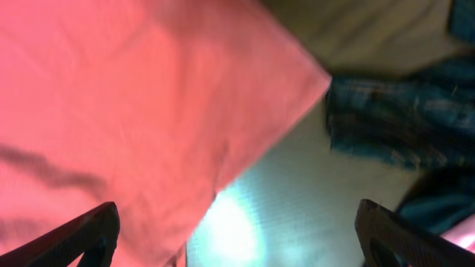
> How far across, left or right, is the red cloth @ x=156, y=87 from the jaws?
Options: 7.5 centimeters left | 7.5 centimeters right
7.5 centimeters left
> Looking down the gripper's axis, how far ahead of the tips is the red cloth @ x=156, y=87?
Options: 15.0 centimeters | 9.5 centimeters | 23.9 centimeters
15.0 centimeters
